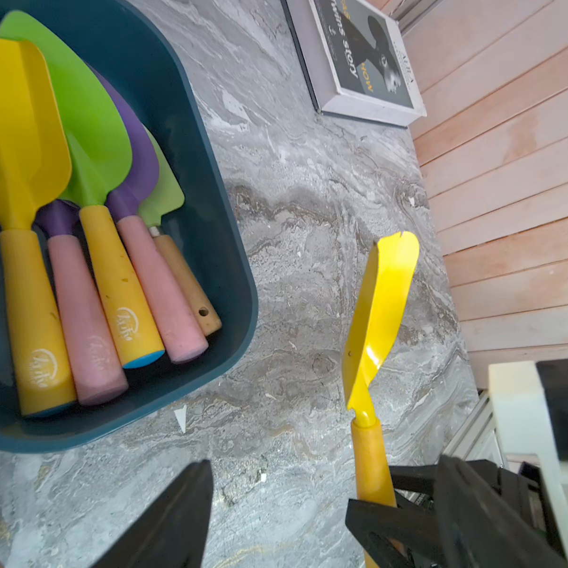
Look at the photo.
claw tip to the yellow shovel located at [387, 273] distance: 0.081 m
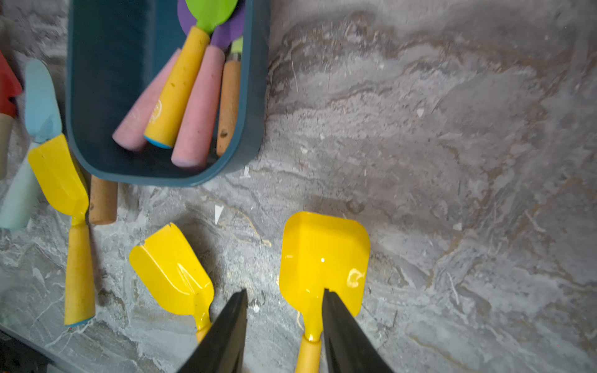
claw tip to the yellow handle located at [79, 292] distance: 0.279 m
